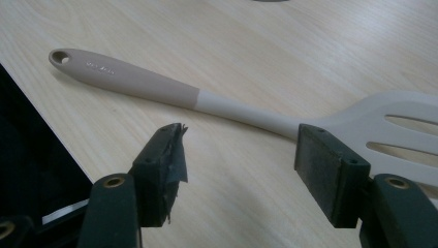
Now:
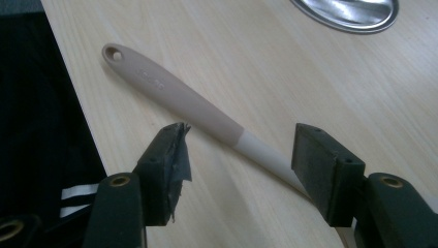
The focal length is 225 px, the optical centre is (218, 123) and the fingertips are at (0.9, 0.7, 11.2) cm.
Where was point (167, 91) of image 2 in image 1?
[120, 75]
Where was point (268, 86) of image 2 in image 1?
[215, 55]
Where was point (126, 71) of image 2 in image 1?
[76, 68]
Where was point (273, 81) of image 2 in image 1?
[219, 51]
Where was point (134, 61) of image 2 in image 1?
[82, 57]
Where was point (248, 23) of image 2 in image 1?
[184, 12]
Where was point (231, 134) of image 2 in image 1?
[190, 97]
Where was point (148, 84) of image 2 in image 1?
[99, 73]
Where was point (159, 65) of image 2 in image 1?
[106, 56]
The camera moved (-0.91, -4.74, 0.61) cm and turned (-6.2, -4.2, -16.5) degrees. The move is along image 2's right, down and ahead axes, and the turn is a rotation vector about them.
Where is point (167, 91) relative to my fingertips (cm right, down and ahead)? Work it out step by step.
Same point in image 1: (120, 75)
Lens distortion: small
Without the rotation = (120, 75) rotated by (6.2, 4.2, 16.5) degrees = (157, 27)
Parallax in y = 27 − 91 = -64 px
Pixels from centre = 27 − 123 = -96 px
Depth = (focal length × move down − pixels from centre × move ahead) / parallax = (225 × (-4.74) − (-96) × 0.61) / (-64) = (-1066.5 − (-58.56)) / (-64) = -1007.94 / (-64) = 15.7 cm
Right of the camera = (x − centre x) × depth / focal length = (167 − 218) × 15.7 / 225 = -3.6 cm
Down from the camera = (y − centre y) × depth / focal length = (91 − 123) × 15.7 / 225 = -2.2 cm
Offset = (right, down, depth) − fingertips = (-3.6, -2.2, 15.7) − (0.9, 0.7, 11.2) = (-4.5, -2.9, 4.5) cm
Would closing now pinch that exact spot? no
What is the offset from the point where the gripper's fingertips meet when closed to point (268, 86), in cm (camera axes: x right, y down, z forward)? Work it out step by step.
Same point in image 1: (215, 55)
Lens distortion: small
Without the rotation = (215, 55) rotated by (6.2, 4.2, 16.5) degrees = (255, 32)
Parallax in y = 32 − 86 = -54 px
Pixels from centre = 32 − 123 = -91 px
Depth = (focal length × move down − pixels from centre × move ahead) / parallax = (225 × (-4.74) − (-91) × 0.61) / (-54) = (-1066.5 − (-55.51)) / (-54) = -1010.99 / (-54) = 18.7 cm
Right of the camera = (x − centre x) × depth / focal length = (268 − 218) × 18.7 / 225 = 4.2 cm
Down from the camera = (y − centre y) × depth / focal length = (86 − 123) × 18.7 / 225 = -3.1 cm
Offset = (right, down, depth) − fingertips = (4.2, -3.1, 18.7) − (0.9, 0.7, 11.2) = (3.3, -3.8, 7.5) cm
Would closing now pinch that exact spot? no
